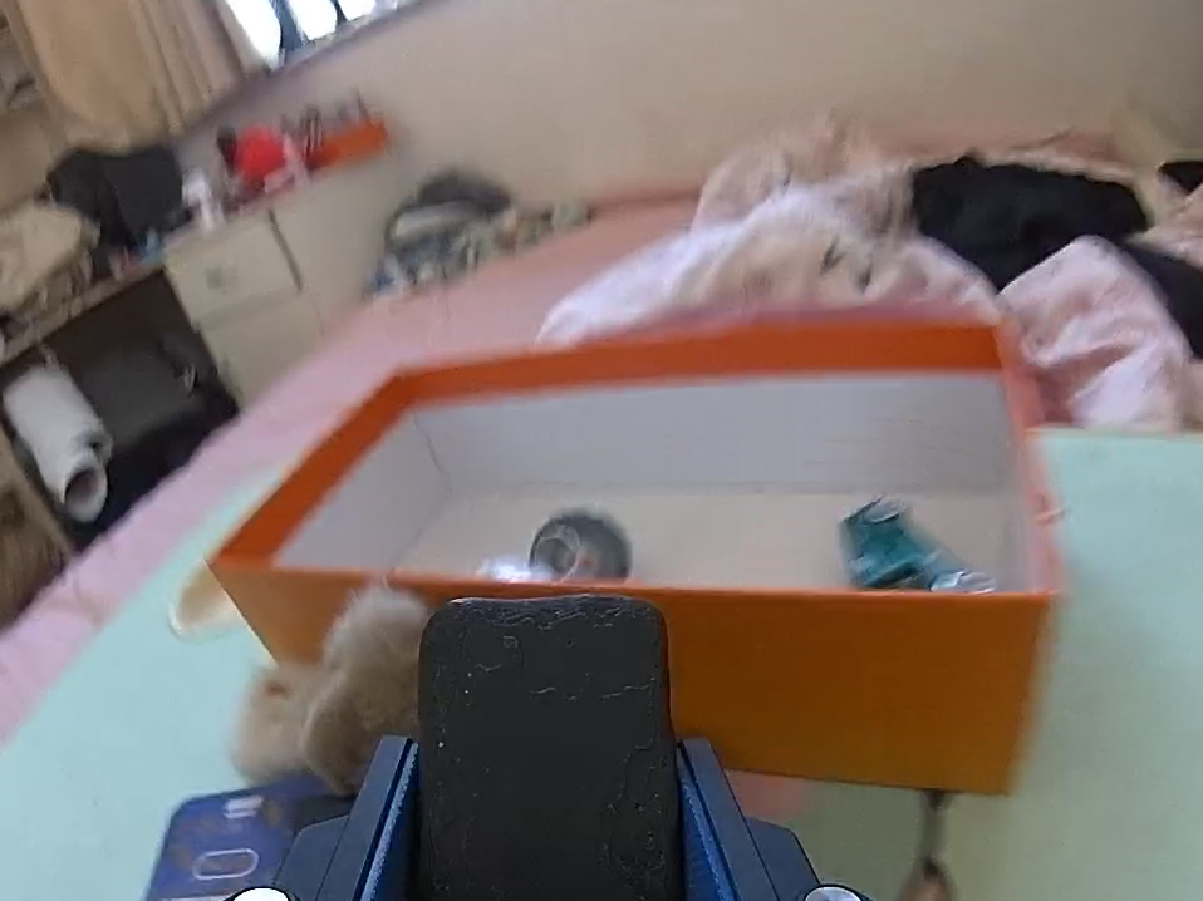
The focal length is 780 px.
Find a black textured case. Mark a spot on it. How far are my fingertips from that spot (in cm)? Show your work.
Where the fingertips would meet: pixel (542, 777), depth ≈ 12.9 cm
Black textured case: pixel (545, 802), depth ≈ 9.7 cm
Ahead = object depth − fingertip depth = 9.7 − 12.9 = -3.2 cm
Right of the fingertips ≈ 0.0 cm
Down from the fingertips ≈ -0.6 cm
Straight-line distance = √(ahead² + right² + down²) = √((-3.2)² + 0.0² + (-0.6)²) = 3.3 cm
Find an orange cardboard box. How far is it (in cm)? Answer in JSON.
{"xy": [727, 452], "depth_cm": 26.9}
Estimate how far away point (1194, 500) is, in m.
0.198
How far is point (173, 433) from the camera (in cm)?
155.7
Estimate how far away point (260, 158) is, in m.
1.338
